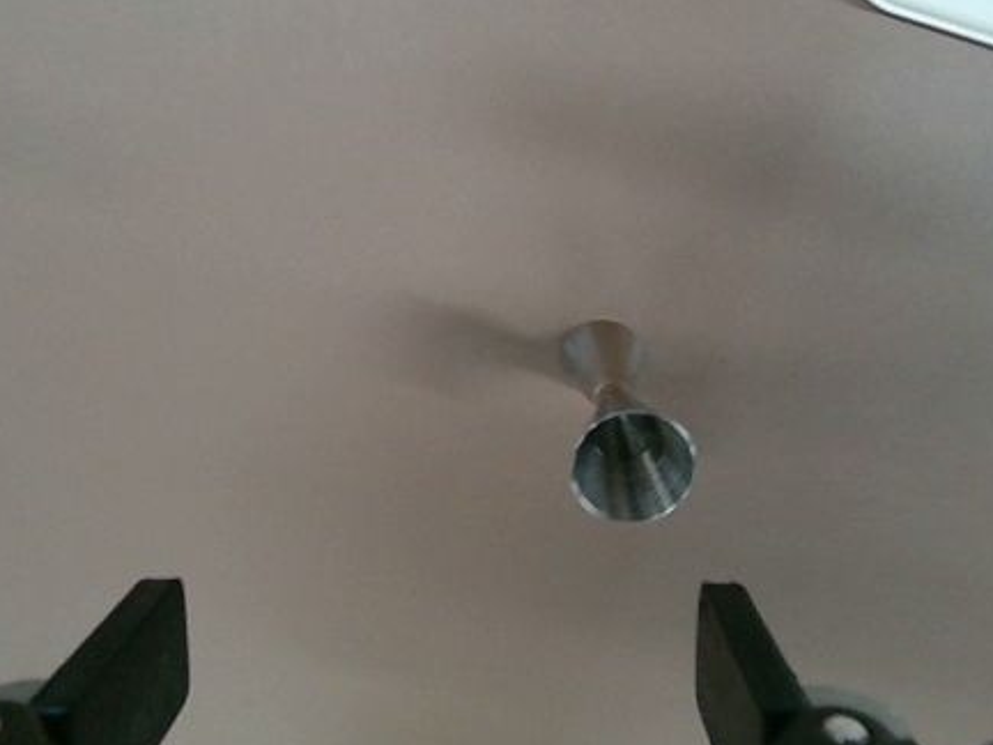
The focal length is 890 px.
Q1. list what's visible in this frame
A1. A metal double-cone jigger on a plain surface, two dark gripper fingers at the bottom, and the corner of a white object at top right.

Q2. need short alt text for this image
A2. Wrist camera view of a metal jigger on a plain surface

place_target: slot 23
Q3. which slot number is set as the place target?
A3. The place target is slot 23.

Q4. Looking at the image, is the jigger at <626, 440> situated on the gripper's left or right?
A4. Right.

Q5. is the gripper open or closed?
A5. open, fingers apart

